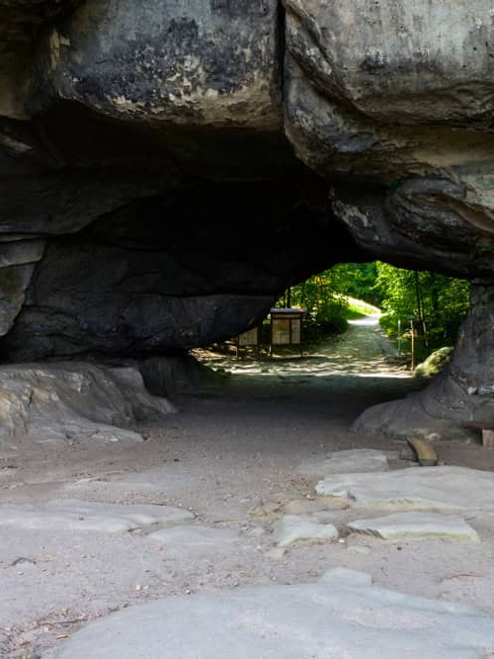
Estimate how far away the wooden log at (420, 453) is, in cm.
766.8
